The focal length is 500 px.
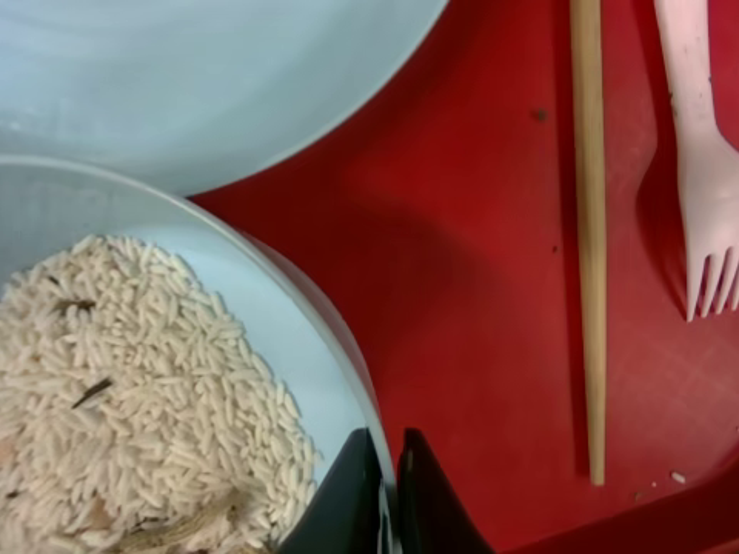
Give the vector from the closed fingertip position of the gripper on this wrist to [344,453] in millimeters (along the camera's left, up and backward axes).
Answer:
(8, 5, 14)

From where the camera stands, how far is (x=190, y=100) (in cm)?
12.3

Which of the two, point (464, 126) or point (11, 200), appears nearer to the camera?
point (11, 200)

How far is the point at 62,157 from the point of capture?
123 mm

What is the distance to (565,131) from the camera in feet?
0.462

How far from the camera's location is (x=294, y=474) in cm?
12.5

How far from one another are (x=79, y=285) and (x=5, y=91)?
0.048 m

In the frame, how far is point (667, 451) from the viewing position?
160 millimetres

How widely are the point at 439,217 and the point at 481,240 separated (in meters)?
0.014

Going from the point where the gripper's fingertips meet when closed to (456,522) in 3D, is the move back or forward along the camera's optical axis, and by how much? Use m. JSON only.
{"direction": "back", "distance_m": 0.035}

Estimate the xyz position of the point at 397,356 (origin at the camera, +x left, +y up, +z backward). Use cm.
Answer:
(-0.8, -2.3, -14.5)

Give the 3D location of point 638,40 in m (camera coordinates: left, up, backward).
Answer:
(-0.077, 0.068, -0.138)

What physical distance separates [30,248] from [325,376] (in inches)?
2.96

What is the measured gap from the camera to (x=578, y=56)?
136mm

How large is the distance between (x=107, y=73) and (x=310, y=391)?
90 millimetres

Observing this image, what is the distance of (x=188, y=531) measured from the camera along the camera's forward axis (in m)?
0.124

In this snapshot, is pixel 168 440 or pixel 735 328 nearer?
pixel 168 440

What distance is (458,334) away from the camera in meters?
0.146

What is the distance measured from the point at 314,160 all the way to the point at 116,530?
10.4cm

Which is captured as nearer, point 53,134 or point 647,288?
point 53,134

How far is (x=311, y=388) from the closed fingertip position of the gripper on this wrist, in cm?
3.4

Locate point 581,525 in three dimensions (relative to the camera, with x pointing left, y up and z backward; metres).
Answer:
(-0.070, -0.082, -0.160)

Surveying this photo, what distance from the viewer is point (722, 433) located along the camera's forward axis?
0.161 meters

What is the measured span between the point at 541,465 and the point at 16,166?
16.3cm

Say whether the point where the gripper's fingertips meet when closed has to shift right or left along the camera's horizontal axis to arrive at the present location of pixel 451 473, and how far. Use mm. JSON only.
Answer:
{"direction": "right", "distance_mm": 22}
